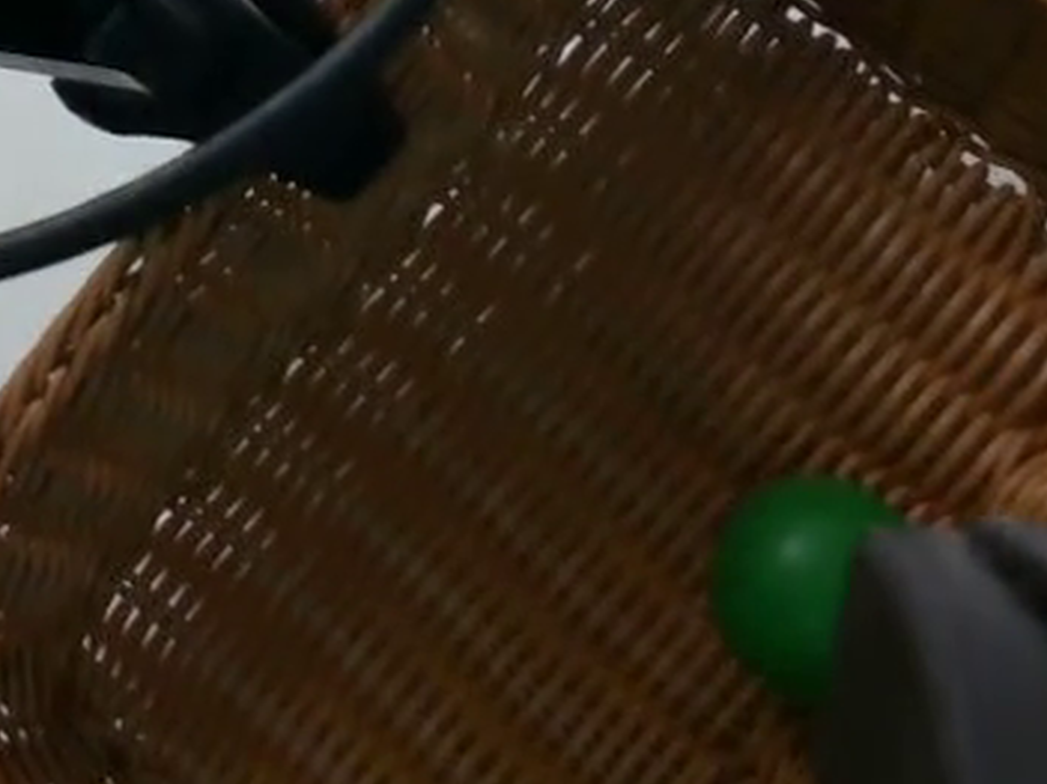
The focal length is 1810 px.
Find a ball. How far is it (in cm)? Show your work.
Position in the image: (791, 541)
Endpoints: (750, 668), (833, 480)
Size in the image = sqrt((833 - 750)^2 + (668 - 480)^2) = 206 px
Actual size: about 4.5 cm
Distance from the camera = focal length * actual size / size in the image = 1810 * 4.5 / 206 = 39.5 cm
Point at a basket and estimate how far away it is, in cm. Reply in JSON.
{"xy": [809, 162], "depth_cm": 43.4}
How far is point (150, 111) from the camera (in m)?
0.320
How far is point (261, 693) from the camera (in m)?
0.432
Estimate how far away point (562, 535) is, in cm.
42.5
